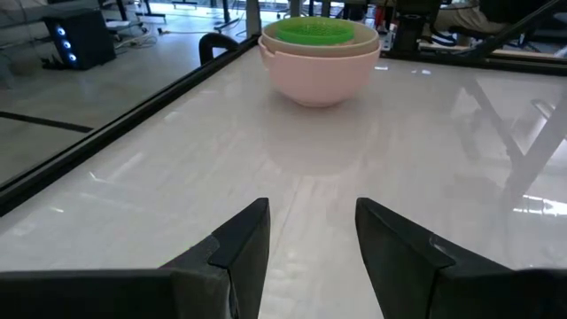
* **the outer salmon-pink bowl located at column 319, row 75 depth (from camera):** 38.5 cm
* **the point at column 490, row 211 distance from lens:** 28.6 cm
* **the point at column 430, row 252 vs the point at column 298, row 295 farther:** The point at column 298, row 295
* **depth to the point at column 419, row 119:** 44.2 cm
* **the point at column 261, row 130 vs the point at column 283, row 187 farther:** The point at column 261, row 130
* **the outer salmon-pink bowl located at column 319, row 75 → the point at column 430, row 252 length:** 35.0 cm
